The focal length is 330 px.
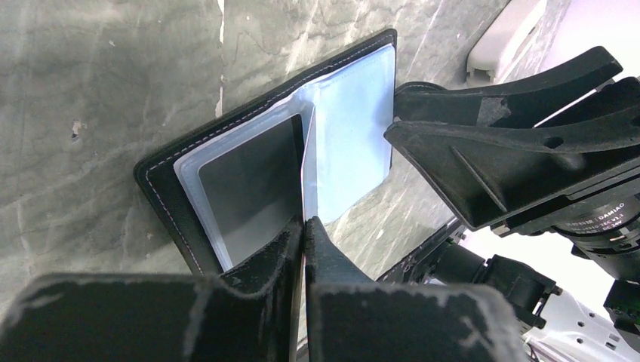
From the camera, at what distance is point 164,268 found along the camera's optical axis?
0.142 metres

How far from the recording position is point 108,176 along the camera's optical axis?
10.9 cm

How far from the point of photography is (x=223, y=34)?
0.117 metres

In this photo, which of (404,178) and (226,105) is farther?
(404,178)

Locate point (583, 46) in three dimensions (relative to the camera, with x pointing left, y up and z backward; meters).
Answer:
(-0.438, 0.227, -0.535)

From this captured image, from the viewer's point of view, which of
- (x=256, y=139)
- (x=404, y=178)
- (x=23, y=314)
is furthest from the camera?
(x=404, y=178)

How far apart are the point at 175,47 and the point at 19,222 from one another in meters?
0.071

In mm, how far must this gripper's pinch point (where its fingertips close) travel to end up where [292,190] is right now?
30

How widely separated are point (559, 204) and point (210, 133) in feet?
0.593

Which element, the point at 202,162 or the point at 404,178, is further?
the point at 404,178

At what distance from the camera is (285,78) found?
147 millimetres

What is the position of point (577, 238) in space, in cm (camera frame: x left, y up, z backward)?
(-16.3, -3.5, -20.4)

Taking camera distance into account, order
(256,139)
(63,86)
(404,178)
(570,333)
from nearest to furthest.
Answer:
(63,86) → (256,139) → (404,178) → (570,333)

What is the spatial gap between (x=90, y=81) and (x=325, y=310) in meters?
0.100

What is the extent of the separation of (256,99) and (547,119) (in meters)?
0.173

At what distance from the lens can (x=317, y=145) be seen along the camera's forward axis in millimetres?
174

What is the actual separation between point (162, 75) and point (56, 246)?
0.066m

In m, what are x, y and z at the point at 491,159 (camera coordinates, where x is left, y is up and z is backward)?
(-0.093, 0.013, -0.174)

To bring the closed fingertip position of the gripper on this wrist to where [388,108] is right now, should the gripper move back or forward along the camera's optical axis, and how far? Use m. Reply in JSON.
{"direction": "forward", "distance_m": 0.052}

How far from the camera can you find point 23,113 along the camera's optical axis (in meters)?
0.086

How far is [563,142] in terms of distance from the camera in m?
0.152

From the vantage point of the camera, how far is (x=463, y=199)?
196 millimetres

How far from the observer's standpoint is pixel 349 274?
8.2 cm

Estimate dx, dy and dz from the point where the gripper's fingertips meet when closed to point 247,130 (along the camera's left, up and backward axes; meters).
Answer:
(0.024, 0.039, 0.012)

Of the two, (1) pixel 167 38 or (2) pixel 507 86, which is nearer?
(1) pixel 167 38

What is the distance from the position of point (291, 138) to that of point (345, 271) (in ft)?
0.291

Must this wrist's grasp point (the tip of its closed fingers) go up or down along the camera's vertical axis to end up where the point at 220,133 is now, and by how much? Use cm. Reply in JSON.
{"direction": "up", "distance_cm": 3.7}
